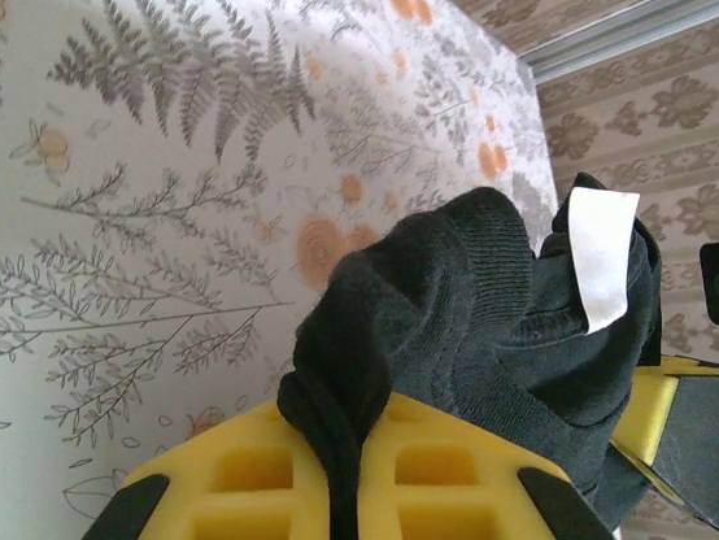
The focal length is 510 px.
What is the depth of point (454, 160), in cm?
45.7
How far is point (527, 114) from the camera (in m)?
0.65
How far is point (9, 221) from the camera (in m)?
0.18
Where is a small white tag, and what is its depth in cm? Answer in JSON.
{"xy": [601, 214], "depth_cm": 17.2}
